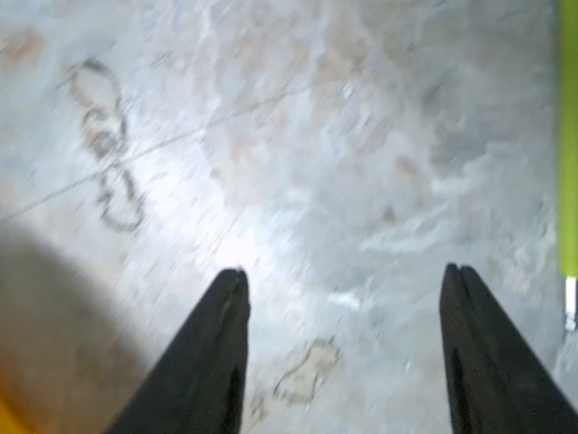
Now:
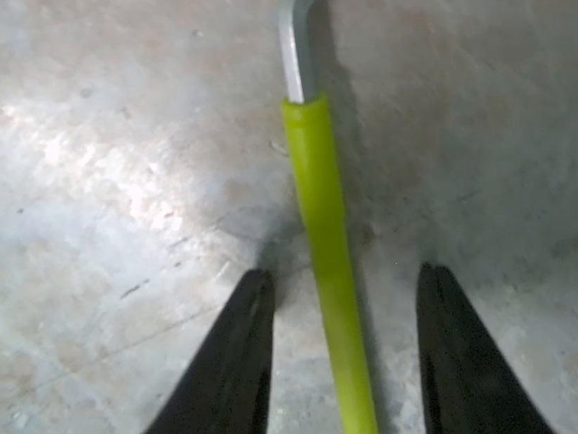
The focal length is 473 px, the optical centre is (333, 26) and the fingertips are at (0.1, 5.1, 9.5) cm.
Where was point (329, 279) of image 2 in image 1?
[569, 8]
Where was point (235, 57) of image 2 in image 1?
out of view
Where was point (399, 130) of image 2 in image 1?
out of view
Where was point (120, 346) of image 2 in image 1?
[422, 44]
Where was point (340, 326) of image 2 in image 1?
[571, 47]
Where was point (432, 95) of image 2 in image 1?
out of view
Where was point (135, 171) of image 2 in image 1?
out of view
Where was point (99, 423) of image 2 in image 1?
[396, 102]
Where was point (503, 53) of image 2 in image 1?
out of view
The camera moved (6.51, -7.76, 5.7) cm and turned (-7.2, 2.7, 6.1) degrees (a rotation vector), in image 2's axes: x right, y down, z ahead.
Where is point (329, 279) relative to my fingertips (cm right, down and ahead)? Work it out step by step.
Match in image 1: (569, 8)
Lens distortion: small
With the camera's turn undone = (569, 8) rotated by (7.2, -2.7, -6.1) degrees = (539, -75)
Parallax in y = -75 − 279 = -354 px
Pixels from centre = -75 − 26 = -101 px
Depth = (focal length × move down − pixels from centre × move ahead) ÷ parallax = (473 × (-7.76) − (-101) × 5.7) ÷ (-354) = (-3670.48 − (-575.7)) ÷ (-354) = -3094.78 ÷ (-354) = 8.7 cm
Right of the camera ≈ -0.1 cm
Down from the camera ≈ 4.4 cm
Offset = (right, down, depth) − fingertips = (-0.1, 4.4, 8.7) − (0.1, 5.1, 9.5) = (-0.2, -0.7, -0.8) cm
Would closing now pinch that exact spot? yes
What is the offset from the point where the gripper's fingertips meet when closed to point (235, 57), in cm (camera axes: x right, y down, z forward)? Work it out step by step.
Match in image 1: out of view, so can't triangulate
Depth ≈ 8.3 cm
Right of the camera = (x − centre x) × depth ÷ focal length = (235 − 333) × 8.3 ÷ 473 = -1.7 cm
Down from the camera = (y − centre y) × depth ÷ focal length = (57 − 26) × 8.3 ÷ 473 = 0.5 cm
Offset = (right, down, depth) − fingertips = (-1.7, 0.5, 8.3) − (0.1, 5.1, 9.5) = (-1.8, -4.6, -1.2) cm
Would closing now pinch that exact spot? no
